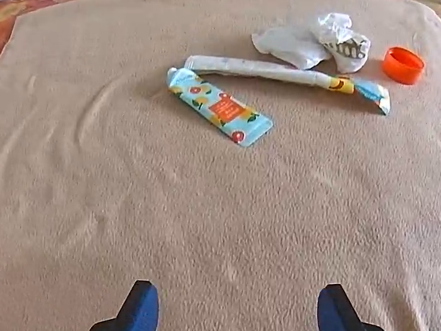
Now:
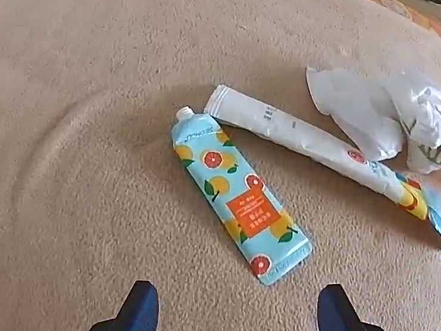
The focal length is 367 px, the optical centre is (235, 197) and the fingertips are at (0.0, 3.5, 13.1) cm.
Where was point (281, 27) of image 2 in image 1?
[230, 16]
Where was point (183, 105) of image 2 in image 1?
[170, 67]
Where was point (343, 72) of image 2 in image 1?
[278, 28]
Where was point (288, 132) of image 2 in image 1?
[240, 65]
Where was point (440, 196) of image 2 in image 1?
[369, 82]
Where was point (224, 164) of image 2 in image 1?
[202, 91]
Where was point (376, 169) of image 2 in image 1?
[307, 71]
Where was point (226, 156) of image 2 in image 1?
[203, 87]
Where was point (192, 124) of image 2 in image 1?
[177, 74]
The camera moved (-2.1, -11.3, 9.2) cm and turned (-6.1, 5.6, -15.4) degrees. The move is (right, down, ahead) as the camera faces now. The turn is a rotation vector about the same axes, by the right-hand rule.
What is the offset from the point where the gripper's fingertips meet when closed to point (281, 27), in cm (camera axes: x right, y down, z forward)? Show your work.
Same point in image 1: (230, 16)
Lens distortion: too large to triangulate
Depth ≈ 29.4 cm
Right of the camera ≈ 4.0 cm
Down from the camera ≈ -14.8 cm
Offset = (right, down, depth) - fingertips = (4.0, -14.8, 29.4) - (0.0, 3.5, 13.1) = (4.0, -18.3, 16.3) cm
Between the fingers? no
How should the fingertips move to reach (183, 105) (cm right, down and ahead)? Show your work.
Same point in image 1: (170, 67)
Lens distortion: small
With the camera's turn undone = (170, 67) rotated by (6.1, -5.6, 15.4) degrees = (174, 0)
Disparity in y = 0 - 105 = -105 px
Pixels from centre = 0 - 197 = -197 px
Depth = (focal length * move down - pixels from centre * move ahead) / disparity = (367 * (-11.3) - (-197) * 9.2) / (-105) = (-4147.1 - (-1812.4)) / (-105) = -2334.7 / (-105) = 22.2 cm
Right of the camera ≈ -3.3 cm
Down from the camera ≈ -5.8 cm
Offset = (right, down, depth) - fingertips = (-3.3, -5.8, 22.2) - (0.0, 3.5, 13.1) = (-3.3, -9.3, 9.1) cm
Between the fingers? no
